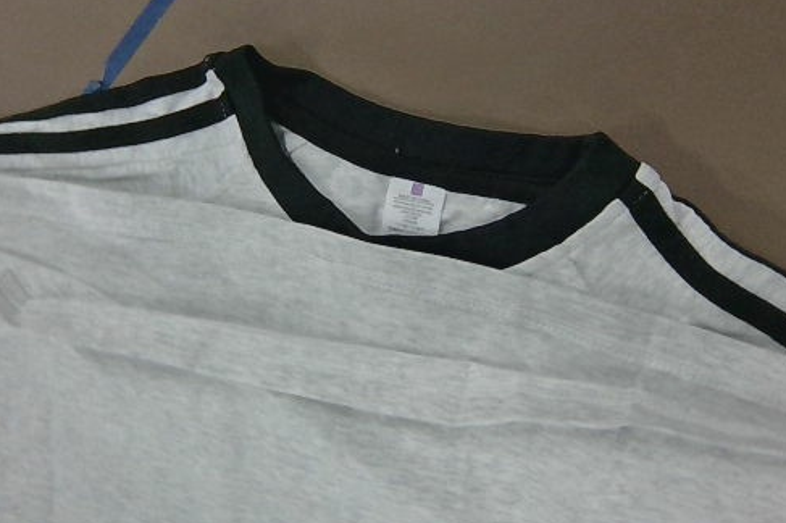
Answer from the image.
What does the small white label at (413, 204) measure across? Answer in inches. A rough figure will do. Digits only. 1
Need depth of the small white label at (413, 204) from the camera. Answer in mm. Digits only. 323
